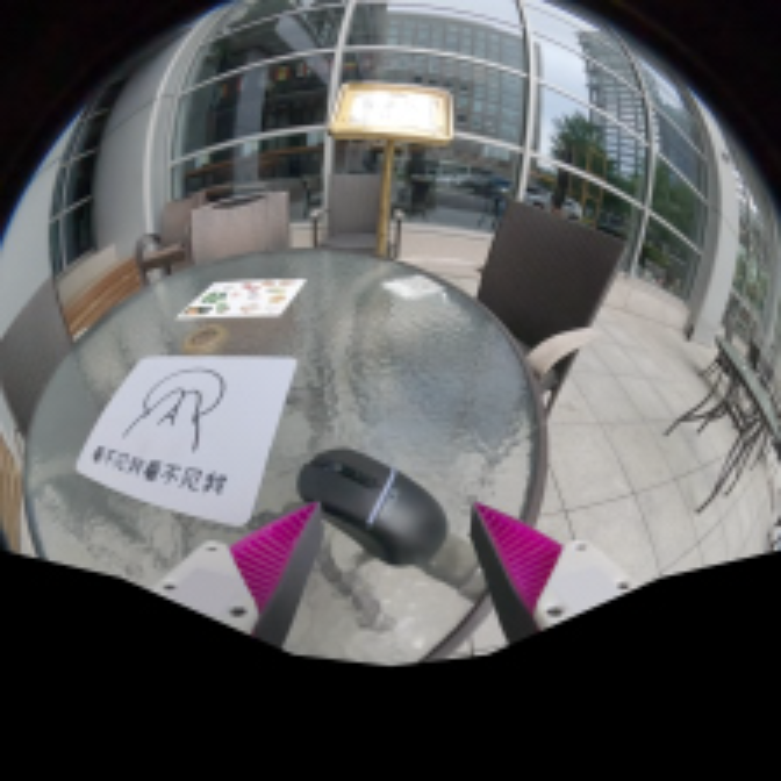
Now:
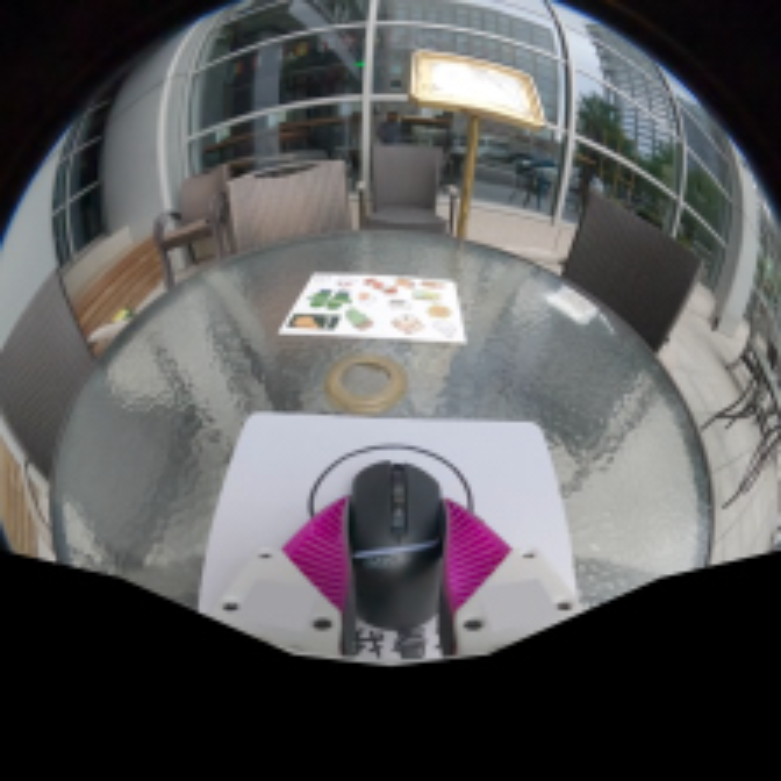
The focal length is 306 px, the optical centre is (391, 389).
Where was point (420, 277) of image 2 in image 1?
[282, 279]
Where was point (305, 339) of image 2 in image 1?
[186, 320]
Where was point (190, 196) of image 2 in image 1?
[169, 220]
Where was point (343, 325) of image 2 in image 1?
[211, 312]
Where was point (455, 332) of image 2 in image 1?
[277, 311]
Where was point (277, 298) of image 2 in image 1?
[185, 298]
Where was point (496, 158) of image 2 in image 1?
[453, 182]
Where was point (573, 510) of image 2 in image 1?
[292, 411]
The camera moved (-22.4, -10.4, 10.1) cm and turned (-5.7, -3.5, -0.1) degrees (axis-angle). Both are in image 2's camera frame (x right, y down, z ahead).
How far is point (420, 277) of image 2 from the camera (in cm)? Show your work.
Same point in image 1: (282, 279)
Lens distortion: too large to triangulate
Depth ~ 43.2 cm
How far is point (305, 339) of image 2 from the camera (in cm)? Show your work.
Same point in image 1: (186, 320)
Lens distortion: too large to triangulate
Depth ~ 32.8 cm
